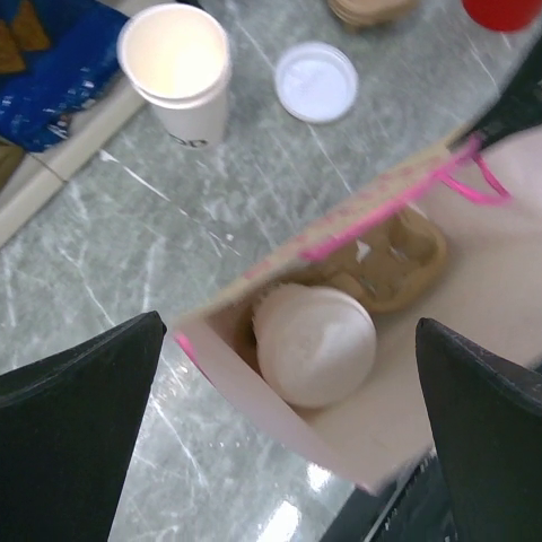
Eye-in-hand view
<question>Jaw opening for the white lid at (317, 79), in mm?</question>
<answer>~91 mm</answer>
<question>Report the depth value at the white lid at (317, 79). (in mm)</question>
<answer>~498 mm</answer>
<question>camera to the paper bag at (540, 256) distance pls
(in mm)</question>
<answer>~292 mm</answer>
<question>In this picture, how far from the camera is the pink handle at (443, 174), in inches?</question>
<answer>~7.8 in</answer>
